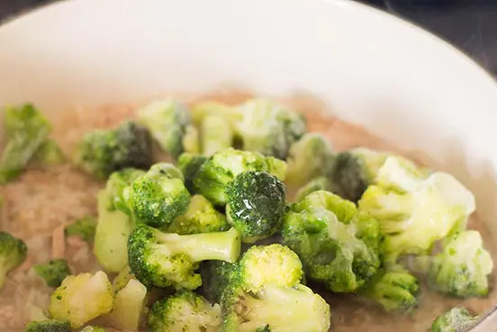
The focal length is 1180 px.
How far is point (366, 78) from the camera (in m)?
0.58
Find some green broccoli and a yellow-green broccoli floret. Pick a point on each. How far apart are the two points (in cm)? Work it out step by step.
Green broccoli: at (268, 308), depth ≈ 45.1 cm
Yellow-green broccoli floret: at (82, 298), depth ≈ 46.7 cm
Difference in the image plane ≈ 7.3 cm
Depth difference = 46.7 − 45.1 = 1.6 cm
Total distance = √(difference in the image plane² + depth difference²) = √(7.3² + 1.6²) = 7.5 cm
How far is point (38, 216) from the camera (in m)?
0.54
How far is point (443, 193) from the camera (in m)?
0.50
